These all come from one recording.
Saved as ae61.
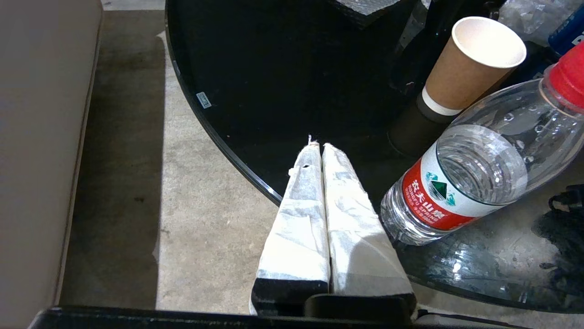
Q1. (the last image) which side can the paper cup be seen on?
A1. right

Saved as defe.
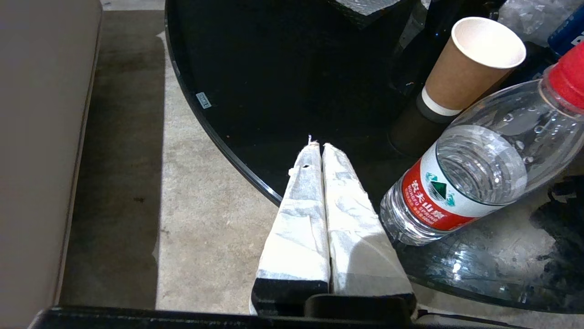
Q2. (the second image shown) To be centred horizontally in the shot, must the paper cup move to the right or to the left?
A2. left

